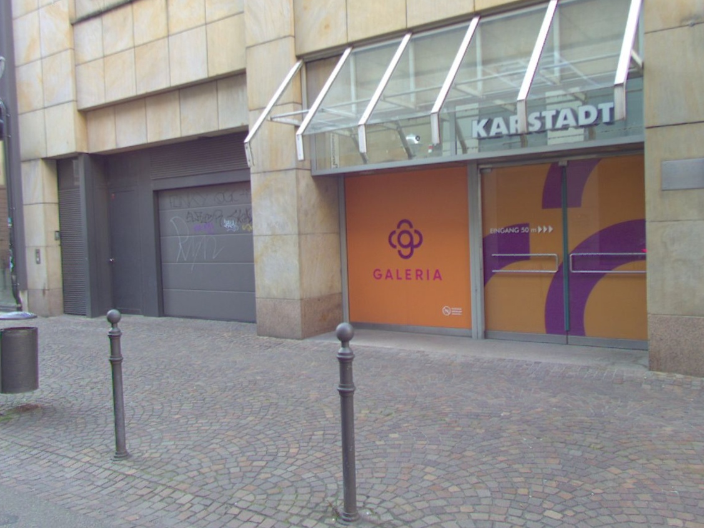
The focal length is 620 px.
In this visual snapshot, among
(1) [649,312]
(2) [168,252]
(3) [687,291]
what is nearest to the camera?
(3) [687,291]

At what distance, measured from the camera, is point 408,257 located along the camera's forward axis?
8905 millimetres

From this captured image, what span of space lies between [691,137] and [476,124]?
2.23m

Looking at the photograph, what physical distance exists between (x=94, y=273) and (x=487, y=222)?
7.66 metres

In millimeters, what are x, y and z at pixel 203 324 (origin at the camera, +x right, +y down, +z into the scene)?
(-2510, 992, 10423)

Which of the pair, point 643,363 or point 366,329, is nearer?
point 643,363

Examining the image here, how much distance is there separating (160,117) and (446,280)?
5524 mm

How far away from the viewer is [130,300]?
11815 mm

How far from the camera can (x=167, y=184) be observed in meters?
11.1

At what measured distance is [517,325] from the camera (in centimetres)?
813

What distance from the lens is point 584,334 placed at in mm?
7660

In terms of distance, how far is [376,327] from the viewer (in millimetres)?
9254

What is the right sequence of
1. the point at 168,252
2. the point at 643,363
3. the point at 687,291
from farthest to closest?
the point at 168,252 → the point at 643,363 → the point at 687,291

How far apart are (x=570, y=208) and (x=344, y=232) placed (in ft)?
10.8

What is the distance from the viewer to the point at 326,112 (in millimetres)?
8455

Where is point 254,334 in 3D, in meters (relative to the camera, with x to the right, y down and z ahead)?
(-1.46, 1.02, 9.26)

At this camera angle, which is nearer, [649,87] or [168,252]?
[649,87]

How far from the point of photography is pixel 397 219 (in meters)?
8.93

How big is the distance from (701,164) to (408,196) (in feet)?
12.4

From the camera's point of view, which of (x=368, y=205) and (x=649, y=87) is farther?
(x=368, y=205)

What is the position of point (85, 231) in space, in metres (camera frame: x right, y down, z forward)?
(-5.11, -0.61, 11.68)

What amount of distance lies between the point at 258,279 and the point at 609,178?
5458mm

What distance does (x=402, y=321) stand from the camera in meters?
9.01
